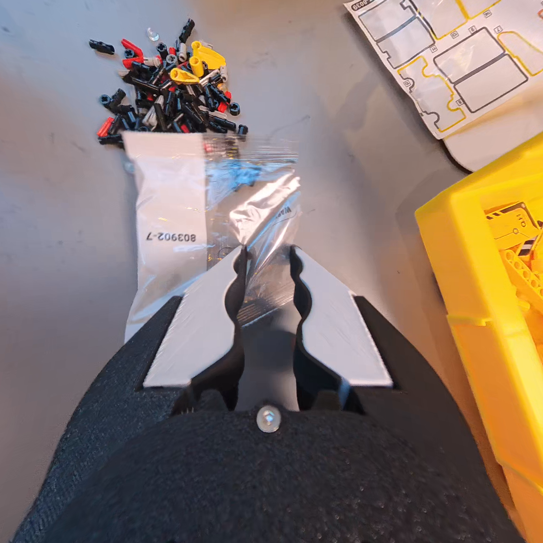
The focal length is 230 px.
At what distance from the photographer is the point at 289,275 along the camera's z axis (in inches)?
5.87

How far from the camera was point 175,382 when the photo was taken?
6.3cm

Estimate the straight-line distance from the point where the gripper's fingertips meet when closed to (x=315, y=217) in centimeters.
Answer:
3.9

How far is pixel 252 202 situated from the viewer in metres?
0.145

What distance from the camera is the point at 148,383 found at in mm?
63

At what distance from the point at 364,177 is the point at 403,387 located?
0.478 ft

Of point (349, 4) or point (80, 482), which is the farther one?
point (349, 4)

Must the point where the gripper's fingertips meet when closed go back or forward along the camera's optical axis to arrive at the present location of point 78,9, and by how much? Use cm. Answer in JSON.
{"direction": "forward", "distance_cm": 1.9}

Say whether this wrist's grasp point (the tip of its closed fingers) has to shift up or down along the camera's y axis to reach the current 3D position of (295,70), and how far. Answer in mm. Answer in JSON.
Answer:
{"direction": "up", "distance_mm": 137}

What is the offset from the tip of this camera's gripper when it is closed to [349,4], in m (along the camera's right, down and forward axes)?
(0.059, -0.190, 0.021)

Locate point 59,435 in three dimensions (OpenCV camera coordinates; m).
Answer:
(-0.129, 0.100, 0.139)

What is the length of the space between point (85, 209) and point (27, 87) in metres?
0.103

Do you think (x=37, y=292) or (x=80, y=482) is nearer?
(x=80, y=482)

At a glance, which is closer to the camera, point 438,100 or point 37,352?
point 37,352

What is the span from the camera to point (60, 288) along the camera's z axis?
149 mm

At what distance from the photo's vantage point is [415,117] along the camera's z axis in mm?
170

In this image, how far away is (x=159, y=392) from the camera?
61mm

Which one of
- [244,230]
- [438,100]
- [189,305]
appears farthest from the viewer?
[438,100]

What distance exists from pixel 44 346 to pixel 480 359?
0.250 meters

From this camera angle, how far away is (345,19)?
0.178 metres

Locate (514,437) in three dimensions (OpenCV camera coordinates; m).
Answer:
(0.114, 0.077, 0.107)

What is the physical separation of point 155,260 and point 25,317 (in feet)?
0.307

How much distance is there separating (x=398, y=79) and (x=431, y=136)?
4.8cm

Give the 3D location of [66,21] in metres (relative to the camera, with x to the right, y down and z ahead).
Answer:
(-0.153, -0.187, 0.171)

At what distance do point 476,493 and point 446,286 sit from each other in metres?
0.104

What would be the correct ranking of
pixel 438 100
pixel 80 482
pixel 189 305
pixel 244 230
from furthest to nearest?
pixel 438 100
pixel 244 230
pixel 189 305
pixel 80 482

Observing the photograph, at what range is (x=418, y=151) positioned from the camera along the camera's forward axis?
0.167 metres
